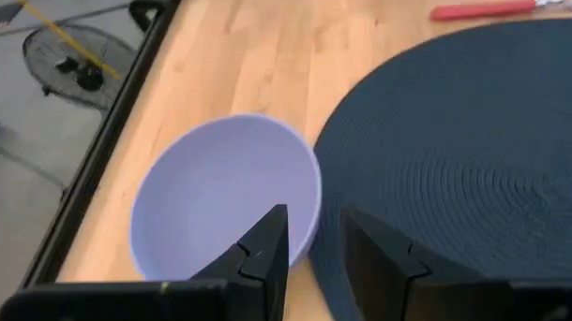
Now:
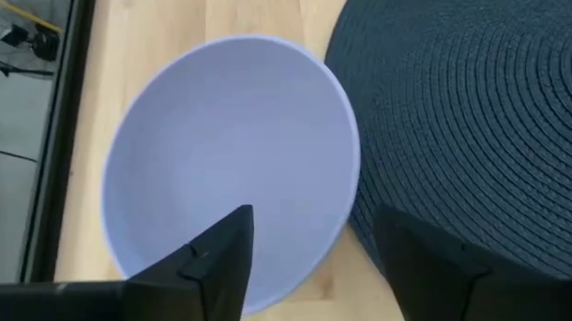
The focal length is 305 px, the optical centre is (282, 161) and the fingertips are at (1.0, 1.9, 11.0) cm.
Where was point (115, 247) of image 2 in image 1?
[138, 259]
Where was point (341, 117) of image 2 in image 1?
[312, 188]
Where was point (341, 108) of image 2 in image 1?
[313, 181]
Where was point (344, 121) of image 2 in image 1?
[313, 191]
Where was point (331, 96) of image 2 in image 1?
[309, 169]
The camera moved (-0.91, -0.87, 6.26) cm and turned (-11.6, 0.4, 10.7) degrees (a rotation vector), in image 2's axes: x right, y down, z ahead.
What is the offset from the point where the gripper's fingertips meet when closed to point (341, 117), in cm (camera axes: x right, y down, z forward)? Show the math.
Match in image 1: (312, 188)
Lens distortion: small
With the camera's turn undone = (312, 188) rotated by (11.6, -0.4, -10.7) degrees = (309, 121)
Shift in x = 309 - 341 = -32 px
Pixels from centre = 309 - 282 = 27 px
Depth = (focal length · move right - pixels from centre · move ahead) / shift = (305 · (-0.91) - 27 · 6.26) / (-32) = (-277.55 - 169.02) / (-32) = -446.57 / (-32) = 14.0 cm
Right of the camera = (x - centre x) · depth / focal length = (341 - 282) · 14.0 / 305 = 2.7 cm
Down from the camera = (y - centre y) · depth / focal length = (117 - 161) · 14.0 / 305 = -2.0 cm
From the fingertips = (right, down, depth) - fingertips = (2.7, -2.0, 14.0) - (1.0, 1.9, 11.0) = (1.7, -3.9, 3.0) cm
If I closed now, would that point be between the fingertips? no
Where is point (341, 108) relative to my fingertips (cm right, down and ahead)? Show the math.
Match in image 1: (313, 181)
Lens distortion: small
With the camera's turn undone = (313, 181) rotated by (11.6, -0.4, -10.7) degrees = (309, 113)
Shift in x = 309 - 341 = -32 px
Pixels from centre = 309 - 282 = 27 px
Depth = (focal length · move right - pixels from centre · move ahead) / shift = (305 · (-0.91) - 27 · 6.26) / (-32) = (-277.55 - 169.02) / (-32) = -446.57 / (-32) = 14.0 cm
Right of the camera = (x - centre x) · depth / focal length = (341 - 282) · 14.0 / 305 = 2.7 cm
Down from the camera = (y - centre y) · depth / focal length = (108 - 161) · 14.0 / 305 = -2.4 cm
From the fingertips = (right, down, depth) - fingertips = (2.7, -2.4, 14.0) - (1.0, 1.9, 11.0) = (1.7, -4.3, 3.0) cm
If I closed now, would that point be between the fingertips? no
